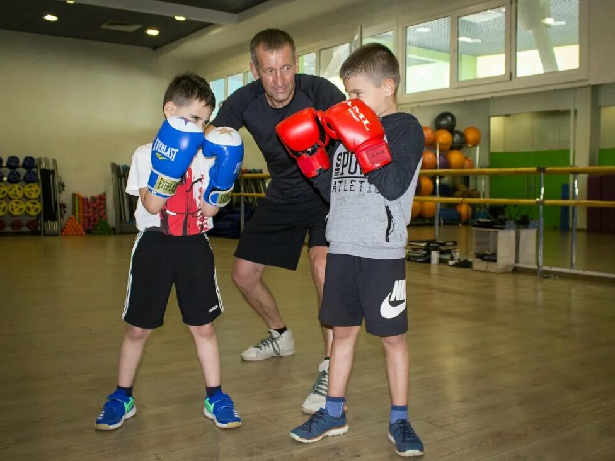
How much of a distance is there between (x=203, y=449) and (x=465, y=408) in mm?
903

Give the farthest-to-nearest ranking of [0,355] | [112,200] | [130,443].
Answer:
[112,200], [0,355], [130,443]

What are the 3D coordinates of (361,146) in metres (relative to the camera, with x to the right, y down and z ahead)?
(0.15, -0.23, 1.71)

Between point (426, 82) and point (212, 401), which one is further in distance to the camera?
point (426, 82)

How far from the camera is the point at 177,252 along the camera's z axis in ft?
6.47

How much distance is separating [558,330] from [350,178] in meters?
2.02

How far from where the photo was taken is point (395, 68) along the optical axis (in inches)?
72.1

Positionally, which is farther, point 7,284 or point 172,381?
point 7,284

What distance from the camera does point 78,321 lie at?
11.6 feet

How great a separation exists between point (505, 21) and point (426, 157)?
1.88 m

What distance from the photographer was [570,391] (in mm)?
2296

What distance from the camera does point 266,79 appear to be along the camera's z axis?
239cm

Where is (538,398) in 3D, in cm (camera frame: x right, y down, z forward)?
(82, 60, 222)

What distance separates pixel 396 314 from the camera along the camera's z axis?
179 centimetres

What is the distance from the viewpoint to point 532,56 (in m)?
7.11

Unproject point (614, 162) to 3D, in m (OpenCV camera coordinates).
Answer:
(4.91, -1.09, 10.01)

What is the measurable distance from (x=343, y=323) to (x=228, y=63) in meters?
11.1

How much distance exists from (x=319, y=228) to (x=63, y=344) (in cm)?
140

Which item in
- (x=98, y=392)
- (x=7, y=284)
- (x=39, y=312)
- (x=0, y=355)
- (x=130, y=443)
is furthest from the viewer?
(x=7, y=284)

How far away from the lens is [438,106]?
8486 millimetres

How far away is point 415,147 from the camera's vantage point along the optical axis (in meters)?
1.78

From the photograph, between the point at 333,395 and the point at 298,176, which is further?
the point at 298,176

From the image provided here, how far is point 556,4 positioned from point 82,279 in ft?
18.9
